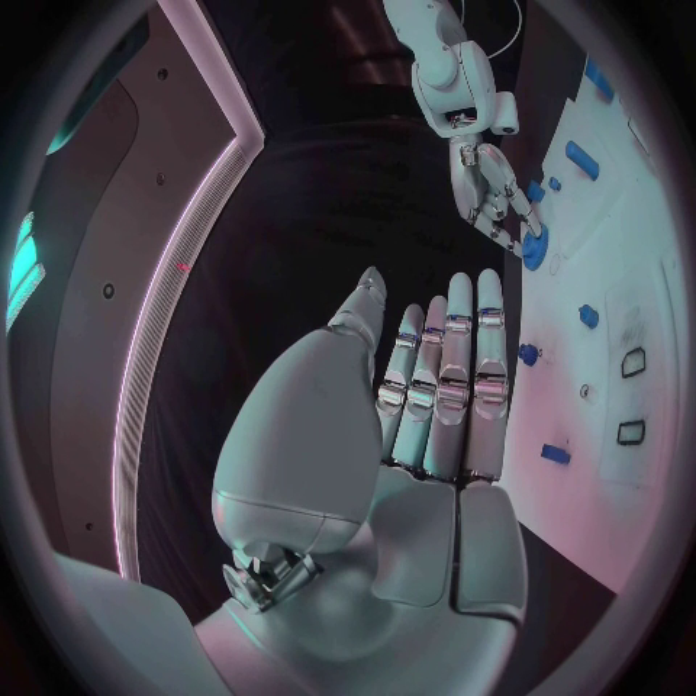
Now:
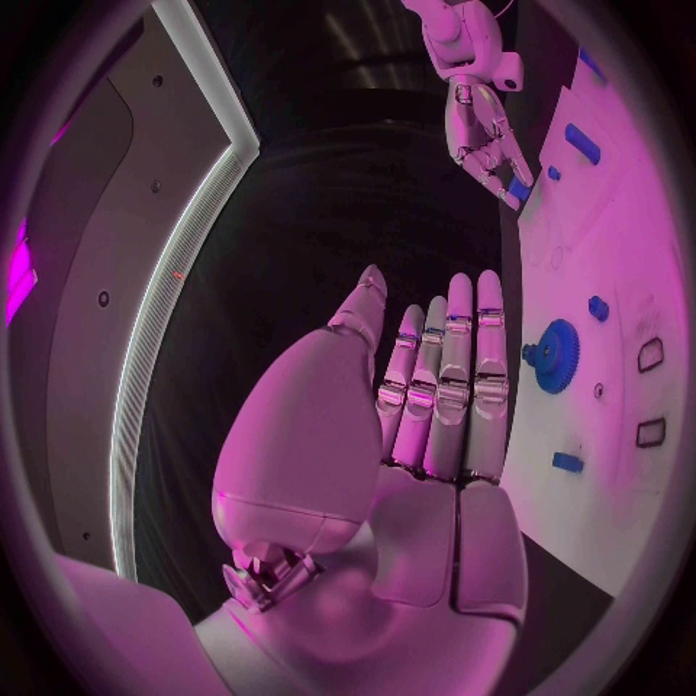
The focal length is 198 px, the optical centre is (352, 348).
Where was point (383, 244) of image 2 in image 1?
[386, 241]
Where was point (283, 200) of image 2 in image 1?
[287, 195]
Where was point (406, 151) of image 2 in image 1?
[411, 149]
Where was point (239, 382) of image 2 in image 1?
[244, 374]
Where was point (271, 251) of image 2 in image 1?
[276, 245]
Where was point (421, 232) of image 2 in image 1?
[424, 231]
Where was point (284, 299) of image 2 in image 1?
[289, 293]
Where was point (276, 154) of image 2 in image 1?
[281, 147]
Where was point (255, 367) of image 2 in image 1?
[260, 360]
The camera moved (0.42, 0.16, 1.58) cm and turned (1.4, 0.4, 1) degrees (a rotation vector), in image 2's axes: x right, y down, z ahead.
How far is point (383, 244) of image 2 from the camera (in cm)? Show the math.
In image 1: (386, 241)
Lens distortion: too large to triangulate
Depth: about 61.7 cm
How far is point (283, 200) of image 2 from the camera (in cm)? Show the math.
In image 1: (287, 195)
Lens distortion: too large to triangulate
Depth: about 87.2 cm
